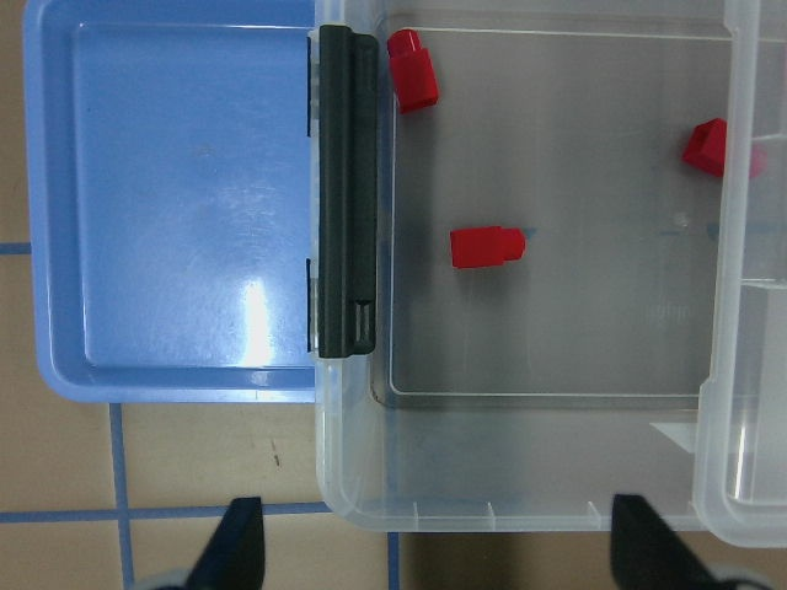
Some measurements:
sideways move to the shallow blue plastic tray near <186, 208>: 18.9 cm left.
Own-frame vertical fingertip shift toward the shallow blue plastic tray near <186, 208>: Up.
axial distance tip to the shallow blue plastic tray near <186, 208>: 32.9 cm.
